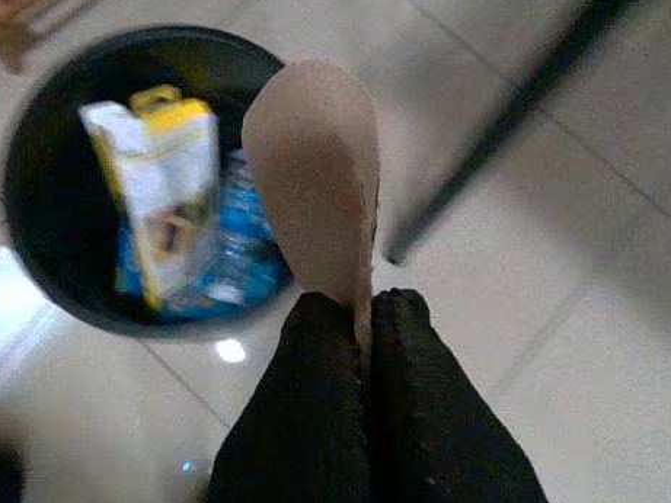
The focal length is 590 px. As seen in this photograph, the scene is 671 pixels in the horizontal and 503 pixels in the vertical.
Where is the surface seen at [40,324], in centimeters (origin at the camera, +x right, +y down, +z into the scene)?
(-33.6, 8.4, 65.2)

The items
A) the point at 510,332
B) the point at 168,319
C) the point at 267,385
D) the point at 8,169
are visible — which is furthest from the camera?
the point at 510,332

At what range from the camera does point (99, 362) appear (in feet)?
2.135

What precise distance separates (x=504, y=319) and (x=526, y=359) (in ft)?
0.179

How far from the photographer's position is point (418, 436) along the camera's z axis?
6.3 cm

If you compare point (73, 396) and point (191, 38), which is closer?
point (191, 38)

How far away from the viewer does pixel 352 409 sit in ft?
0.214

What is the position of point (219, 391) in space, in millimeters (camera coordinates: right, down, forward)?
(-133, 159, 658)

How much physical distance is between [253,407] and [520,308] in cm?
69.5

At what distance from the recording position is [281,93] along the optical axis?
0.325 ft

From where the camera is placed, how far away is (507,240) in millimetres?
734

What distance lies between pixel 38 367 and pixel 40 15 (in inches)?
17.15

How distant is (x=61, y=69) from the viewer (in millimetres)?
475

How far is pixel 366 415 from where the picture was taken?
0.242 feet

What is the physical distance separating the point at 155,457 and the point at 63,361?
150 millimetres

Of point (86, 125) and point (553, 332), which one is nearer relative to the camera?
point (86, 125)

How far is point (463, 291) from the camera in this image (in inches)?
28.16
